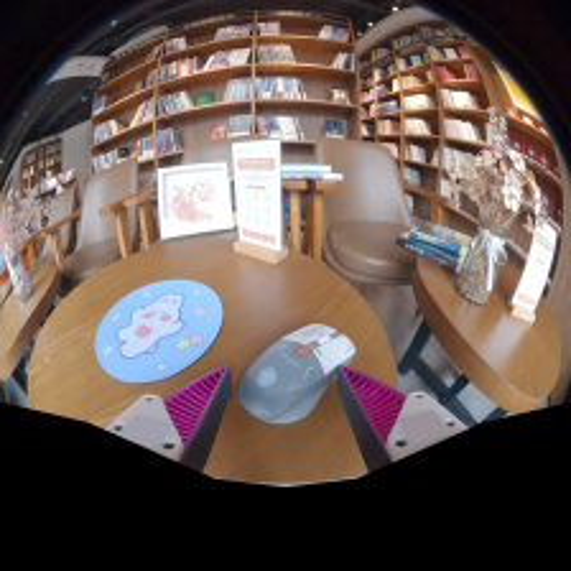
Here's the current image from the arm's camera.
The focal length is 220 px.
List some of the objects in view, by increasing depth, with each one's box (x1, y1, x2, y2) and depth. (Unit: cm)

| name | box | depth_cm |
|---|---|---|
| gray computer mouse | [237, 324, 357, 423] | 17.6 |
| blue round mouse pad | [94, 280, 224, 382] | 25.2 |
| white menu sign | [232, 140, 283, 250] | 33.5 |
| stacked book | [395, 217, 472, 273] | 41.8 |
| stacked book | [280, 163, 344, 181] | 65.7 |
| white framed picture | [158, 163, 235, 240] | 76.7 |
| brown leather chair | [316, 138, 416, 286] | 98.0 |
| stacked book | [155, 127, 181, 155] | 141.1 |
| stacked book | [257, 115, 306, 140] | 147.6 |

